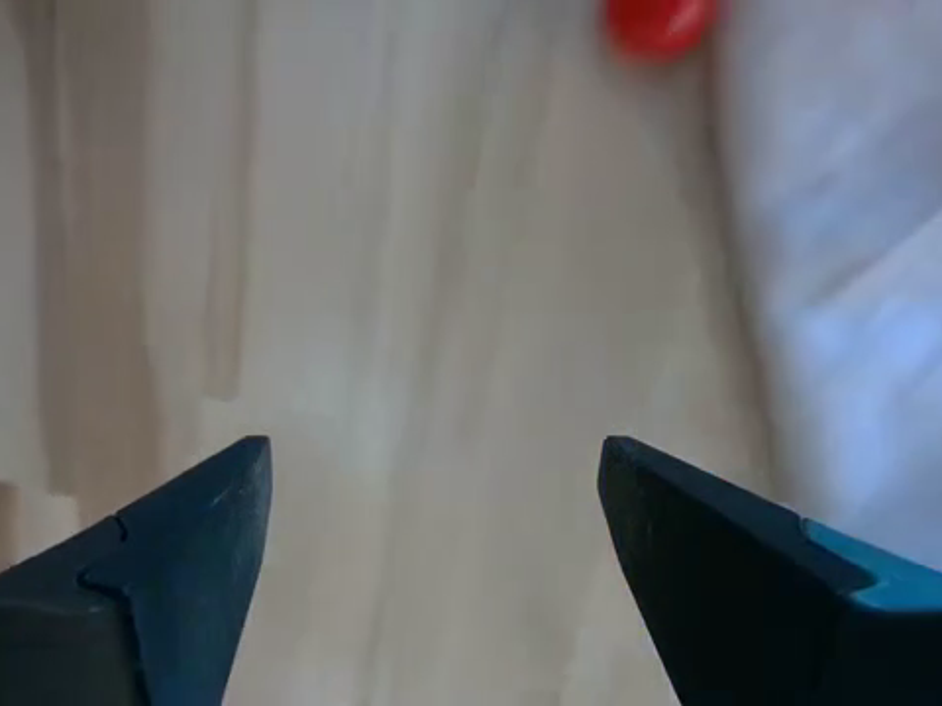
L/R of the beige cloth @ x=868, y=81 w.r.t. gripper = right
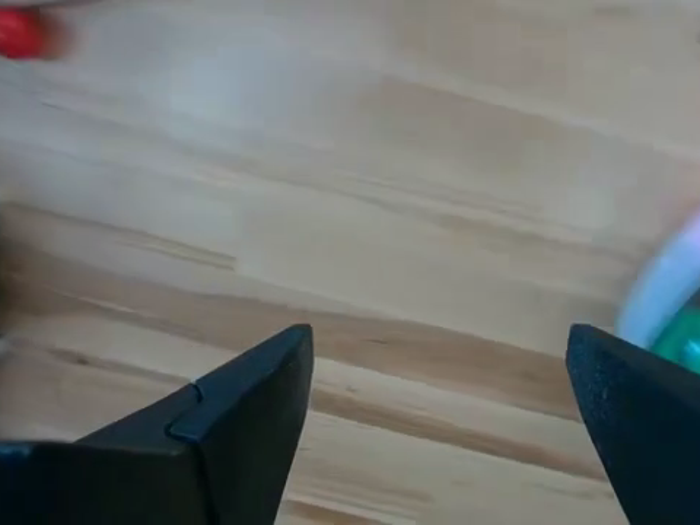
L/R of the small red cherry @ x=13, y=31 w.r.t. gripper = left
